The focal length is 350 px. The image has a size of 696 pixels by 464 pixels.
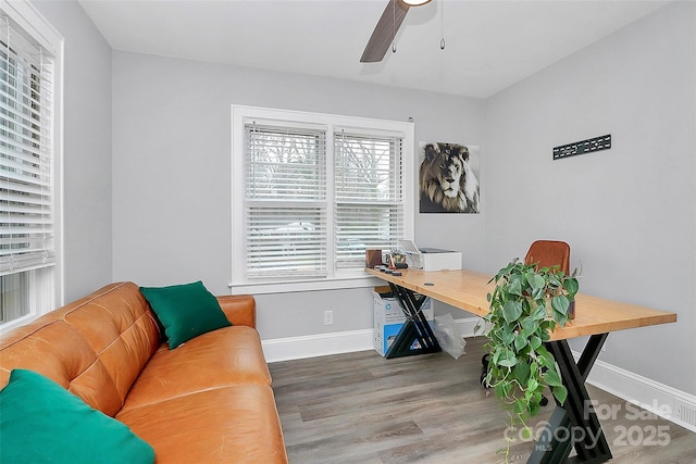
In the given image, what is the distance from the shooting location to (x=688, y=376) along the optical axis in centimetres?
211

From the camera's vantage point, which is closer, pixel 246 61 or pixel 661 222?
pixel 661 222

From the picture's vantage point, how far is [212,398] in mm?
1510

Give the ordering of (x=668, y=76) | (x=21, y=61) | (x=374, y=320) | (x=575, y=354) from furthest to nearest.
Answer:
(x=374, y=320) > (x=575, y=354) > (x=668, y=76) > (x=21, y=61)

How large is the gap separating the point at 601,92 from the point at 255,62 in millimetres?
2732

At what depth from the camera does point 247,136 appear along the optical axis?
10.0ft

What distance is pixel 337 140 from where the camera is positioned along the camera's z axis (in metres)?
3.32

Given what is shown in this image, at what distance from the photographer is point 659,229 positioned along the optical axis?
2268 mm

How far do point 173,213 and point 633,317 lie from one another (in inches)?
120

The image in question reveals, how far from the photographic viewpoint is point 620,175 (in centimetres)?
251

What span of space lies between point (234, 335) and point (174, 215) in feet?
3.96

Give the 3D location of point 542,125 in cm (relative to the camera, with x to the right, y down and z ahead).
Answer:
(174, -95, 314)

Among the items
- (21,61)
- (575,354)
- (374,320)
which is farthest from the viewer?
(374,320)

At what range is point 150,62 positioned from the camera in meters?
2.81

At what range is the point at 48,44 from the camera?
180cm

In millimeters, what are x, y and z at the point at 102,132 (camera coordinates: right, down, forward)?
(-1775, -724, 2545)

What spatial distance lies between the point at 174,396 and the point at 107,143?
6.64 feet

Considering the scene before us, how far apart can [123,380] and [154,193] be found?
166 centimetres

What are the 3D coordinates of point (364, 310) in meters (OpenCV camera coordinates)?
(0.16, 0.76, 3.42)

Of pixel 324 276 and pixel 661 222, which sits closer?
pixel 661 222

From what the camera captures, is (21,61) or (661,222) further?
(661,222)

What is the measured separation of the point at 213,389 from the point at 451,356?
221 centimetres

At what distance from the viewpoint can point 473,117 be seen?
3.79 meters
